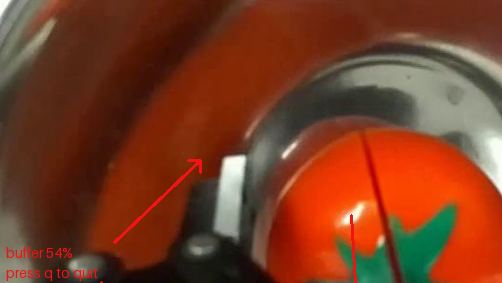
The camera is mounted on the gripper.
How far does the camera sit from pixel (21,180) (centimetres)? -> ~13.3 centimeters
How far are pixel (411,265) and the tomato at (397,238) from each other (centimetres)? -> ~0.7 centimeters
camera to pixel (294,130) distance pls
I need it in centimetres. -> ~17.9 centimeters
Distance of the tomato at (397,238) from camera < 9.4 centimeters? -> no
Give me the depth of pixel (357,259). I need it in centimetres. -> ~15.9 centimeters
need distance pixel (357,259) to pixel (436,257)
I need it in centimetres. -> ~1.8 centimeters
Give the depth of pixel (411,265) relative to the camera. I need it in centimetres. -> ~15.8 centimeters
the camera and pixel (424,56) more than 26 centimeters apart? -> no
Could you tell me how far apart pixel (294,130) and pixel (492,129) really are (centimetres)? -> ~5.2 centimeters
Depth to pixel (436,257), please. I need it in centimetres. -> ~15.8 centimeters
